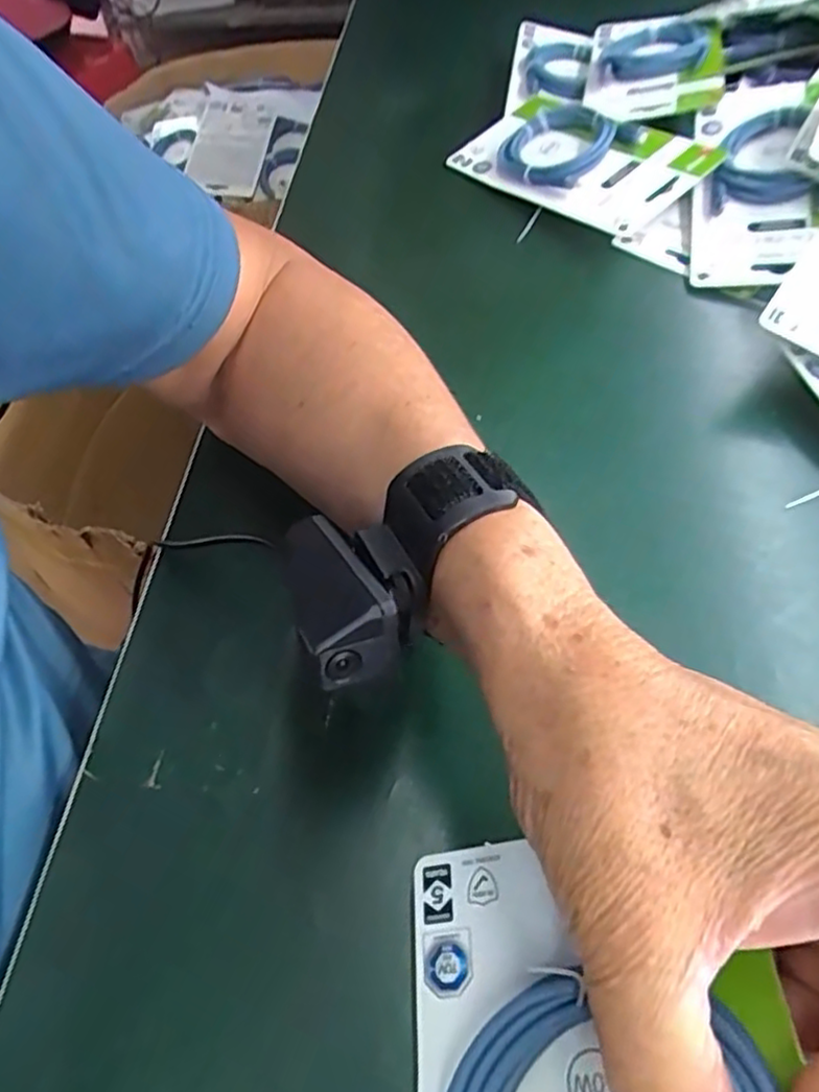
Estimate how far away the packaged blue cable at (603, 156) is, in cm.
51.2
